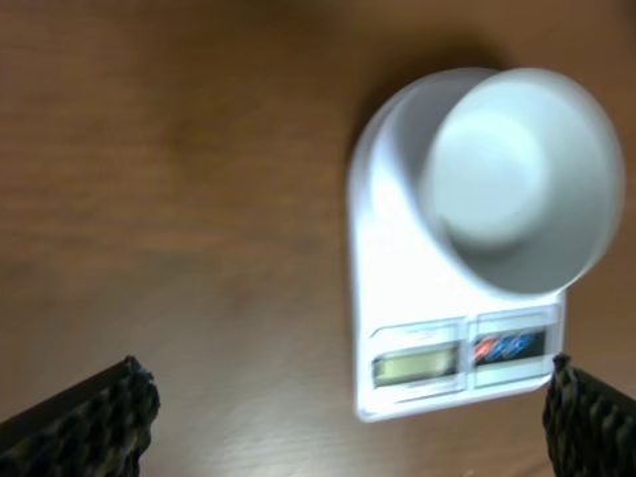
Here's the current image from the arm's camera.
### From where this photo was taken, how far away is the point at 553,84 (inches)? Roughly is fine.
approximately 9 inches

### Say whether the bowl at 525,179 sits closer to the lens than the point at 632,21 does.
yep

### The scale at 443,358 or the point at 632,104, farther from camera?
the point at 632,104

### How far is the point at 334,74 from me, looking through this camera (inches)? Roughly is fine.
approximately 11 inches

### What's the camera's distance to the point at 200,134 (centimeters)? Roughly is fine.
approximately 27 centimeters

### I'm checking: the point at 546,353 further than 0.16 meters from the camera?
yep

